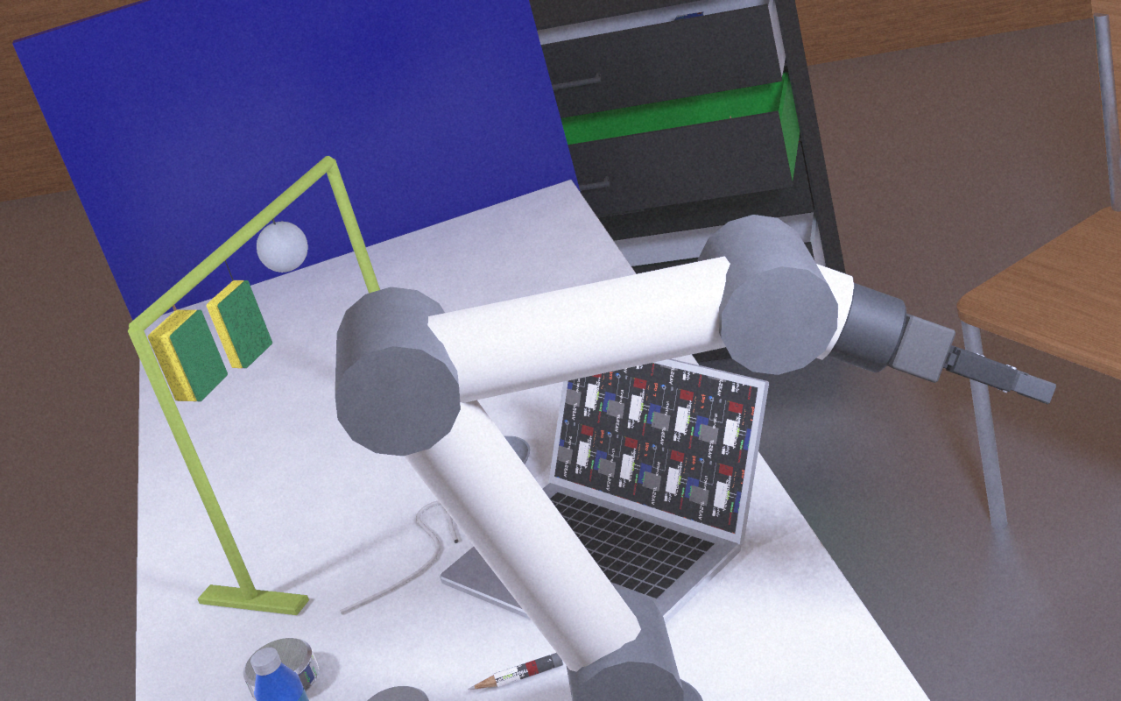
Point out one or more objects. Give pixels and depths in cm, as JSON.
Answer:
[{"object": "sponge", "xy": [239, 323], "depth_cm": 201.6}]

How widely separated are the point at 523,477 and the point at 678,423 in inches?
20.33

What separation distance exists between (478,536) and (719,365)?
215.4 centimetres

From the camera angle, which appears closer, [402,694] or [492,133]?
[402,694]

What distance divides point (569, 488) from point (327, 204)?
3.404ft

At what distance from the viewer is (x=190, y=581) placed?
216.5 centimetres

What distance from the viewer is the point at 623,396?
2.046 meters

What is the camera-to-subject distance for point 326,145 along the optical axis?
9.474 feet

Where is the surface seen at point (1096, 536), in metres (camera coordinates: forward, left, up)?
(2.796, -0.929, -0.323)

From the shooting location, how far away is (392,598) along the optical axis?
2015 millimetres

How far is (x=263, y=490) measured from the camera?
2.324 meters

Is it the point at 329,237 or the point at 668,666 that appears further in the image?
the point at 329,237

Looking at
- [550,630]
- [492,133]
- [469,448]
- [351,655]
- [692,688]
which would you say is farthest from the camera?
[492,133]

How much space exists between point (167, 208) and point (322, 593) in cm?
106.2

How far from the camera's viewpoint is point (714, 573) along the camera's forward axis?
1889 mm

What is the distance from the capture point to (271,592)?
2.073 meters

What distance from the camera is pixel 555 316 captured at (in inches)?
56.51

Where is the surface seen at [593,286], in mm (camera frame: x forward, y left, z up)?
(1463, -30, 58)
